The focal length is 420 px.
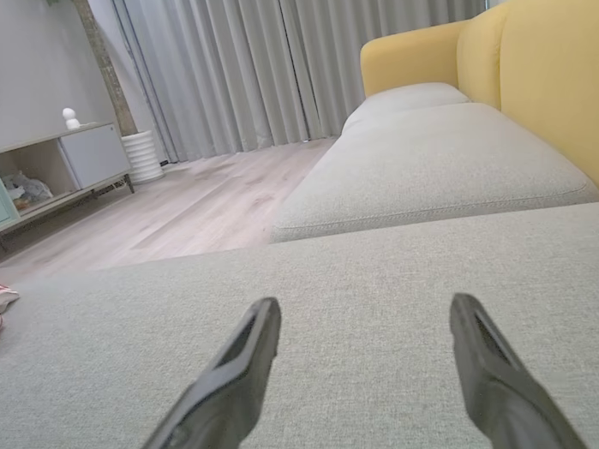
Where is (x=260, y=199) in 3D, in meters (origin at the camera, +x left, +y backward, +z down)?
(0.201, -2.296, -0.127)

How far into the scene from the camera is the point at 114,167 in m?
3.043

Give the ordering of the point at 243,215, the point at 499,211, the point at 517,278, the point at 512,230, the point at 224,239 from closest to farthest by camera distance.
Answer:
the point at 517,278
the point at 512,230
the point at 499,211
the point at 224,239
the point at 243,215

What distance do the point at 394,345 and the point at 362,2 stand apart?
12.011 ft

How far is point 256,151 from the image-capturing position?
3.871m

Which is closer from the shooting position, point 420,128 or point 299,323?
point 299,323

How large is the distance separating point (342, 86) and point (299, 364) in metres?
3.629

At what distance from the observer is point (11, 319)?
0.486 metres

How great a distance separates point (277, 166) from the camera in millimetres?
3000

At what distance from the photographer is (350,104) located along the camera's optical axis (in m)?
3.693

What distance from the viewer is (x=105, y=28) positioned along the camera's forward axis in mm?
3778

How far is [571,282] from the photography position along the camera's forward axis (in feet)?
0.943

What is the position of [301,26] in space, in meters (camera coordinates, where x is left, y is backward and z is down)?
(-0.028, -3.593, -1.571)

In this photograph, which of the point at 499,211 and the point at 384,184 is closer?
the point at 499,211

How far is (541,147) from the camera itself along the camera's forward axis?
781 millimetres

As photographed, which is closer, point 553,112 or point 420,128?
point 553,112

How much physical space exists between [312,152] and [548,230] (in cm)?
290.5

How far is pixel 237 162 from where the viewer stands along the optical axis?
3530mm

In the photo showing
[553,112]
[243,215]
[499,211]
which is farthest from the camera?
[243,215]

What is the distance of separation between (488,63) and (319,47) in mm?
2254

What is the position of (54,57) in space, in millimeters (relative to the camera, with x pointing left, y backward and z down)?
(1638, -3205, -1112)

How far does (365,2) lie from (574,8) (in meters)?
2.962

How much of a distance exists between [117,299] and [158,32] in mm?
3928
